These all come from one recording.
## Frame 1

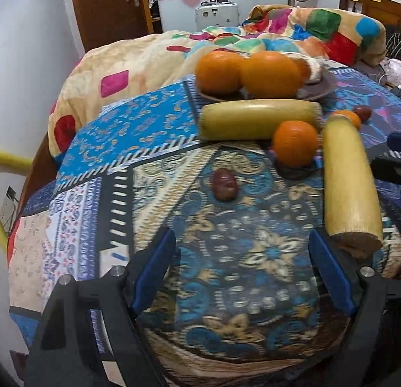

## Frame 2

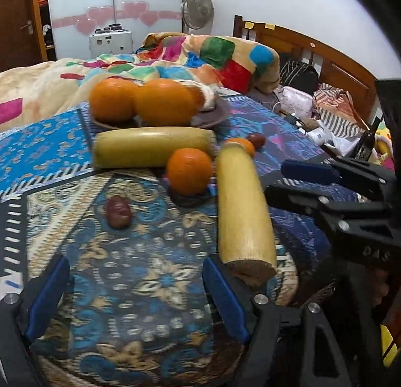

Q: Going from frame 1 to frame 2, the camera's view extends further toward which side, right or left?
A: Right.
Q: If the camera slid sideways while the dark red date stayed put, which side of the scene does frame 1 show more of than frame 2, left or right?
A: Left.
